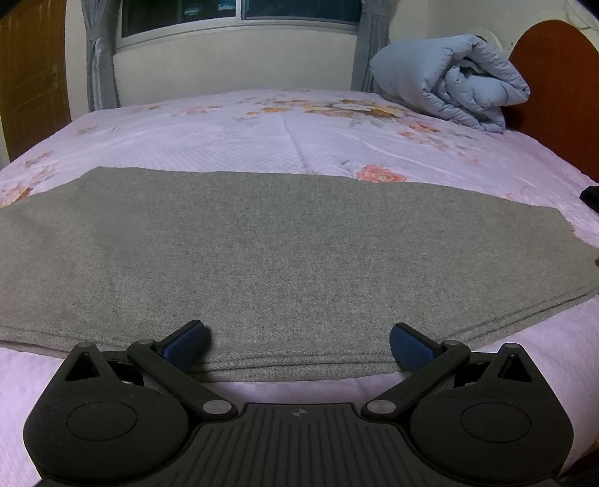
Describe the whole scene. A gray cloth lies across a bed covered with a pale pink floral sheet, with an open black gripper with blue pads in the foreground. A bluish-gray comforter is bundled near a reddish-brown wooden headboard. Behind the bed are a dark window with gray curtains and a brown door on the left.
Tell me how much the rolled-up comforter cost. The photo can't tell me what the comforter cost.
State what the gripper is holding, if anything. The gripper isn't holding anything; its jaws are open with nothing gripped between them.
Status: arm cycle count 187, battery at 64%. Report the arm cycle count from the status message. 187 cycles
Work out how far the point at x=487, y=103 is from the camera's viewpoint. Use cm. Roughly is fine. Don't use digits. Sixty-nine centimetres
